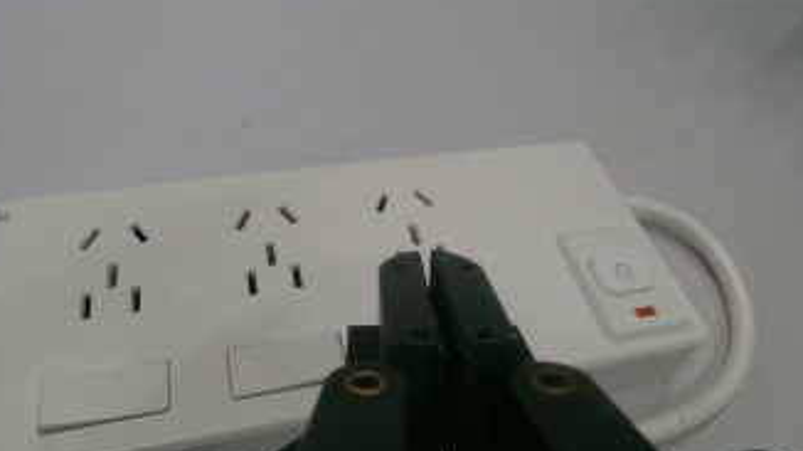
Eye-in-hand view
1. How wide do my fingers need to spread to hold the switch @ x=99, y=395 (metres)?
0.013
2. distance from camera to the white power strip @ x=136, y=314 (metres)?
0.142
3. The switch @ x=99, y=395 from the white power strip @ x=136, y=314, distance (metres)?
0.023
